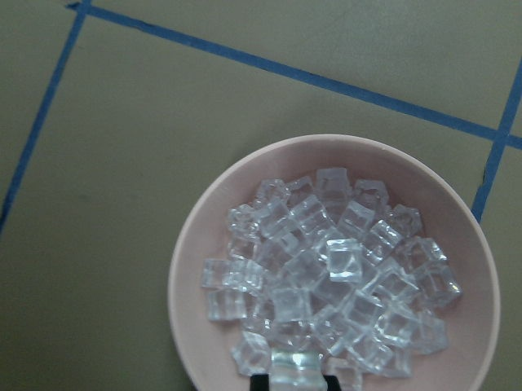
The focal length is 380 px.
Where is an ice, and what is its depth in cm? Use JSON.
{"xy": [250, 353], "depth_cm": 27.9}
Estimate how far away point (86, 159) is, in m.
0.36
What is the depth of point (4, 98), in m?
0.37
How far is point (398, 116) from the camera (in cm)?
33.3
